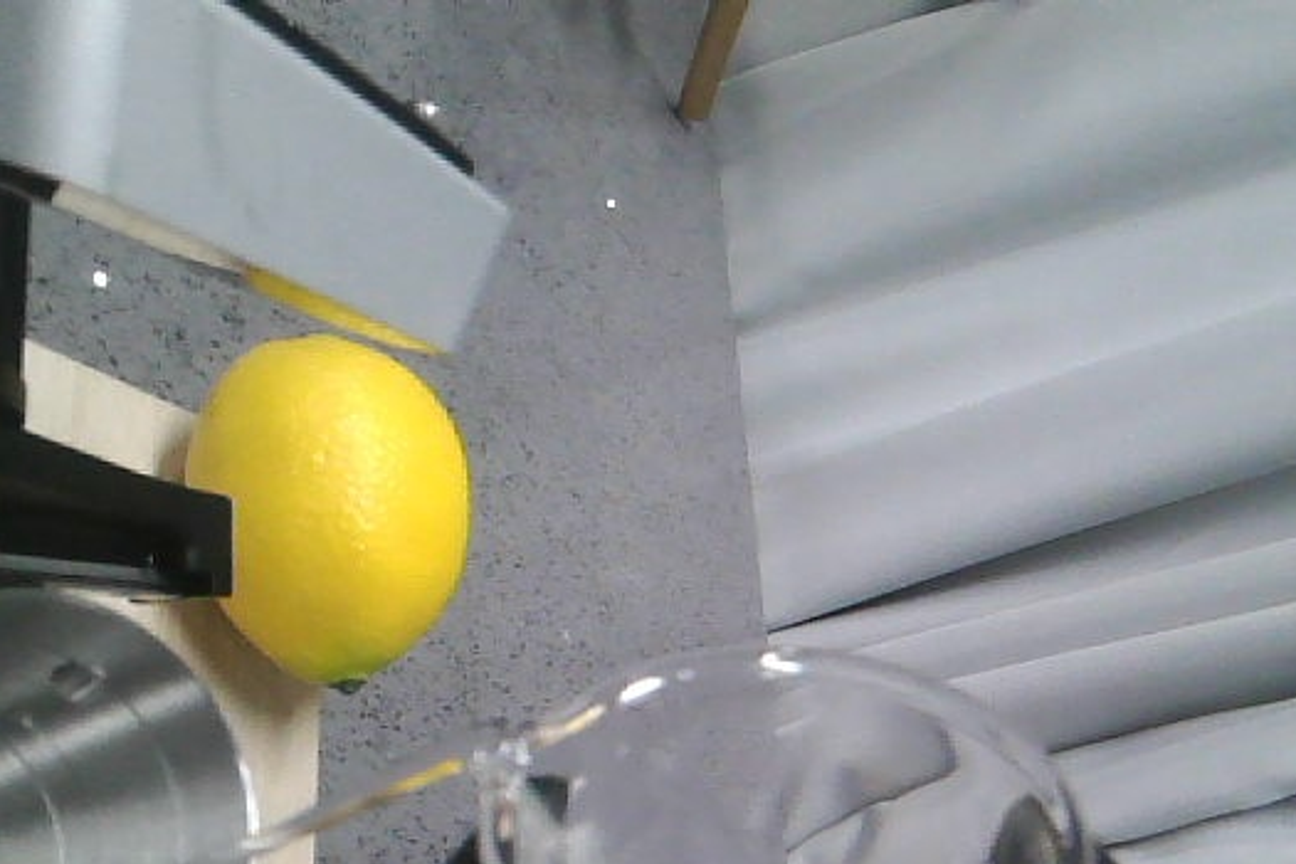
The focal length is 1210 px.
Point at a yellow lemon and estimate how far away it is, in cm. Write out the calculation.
Position in the image: (334, 450)
Opposite edges: (288, 339), (384, 665)
Apparent size = sqrt((384 - 288)^2 + (665 - 339)^2) = 340 px
Physical size ≈ 8.2 cm
Depth = focal length * physical size / apparent size = 1210 * 8.2 / 340 = 29.2 cm
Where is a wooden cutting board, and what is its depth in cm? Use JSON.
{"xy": [77, 406], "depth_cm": 28.3}
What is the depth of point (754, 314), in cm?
73.8
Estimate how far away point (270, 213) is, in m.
0.126
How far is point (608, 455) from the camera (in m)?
0.540
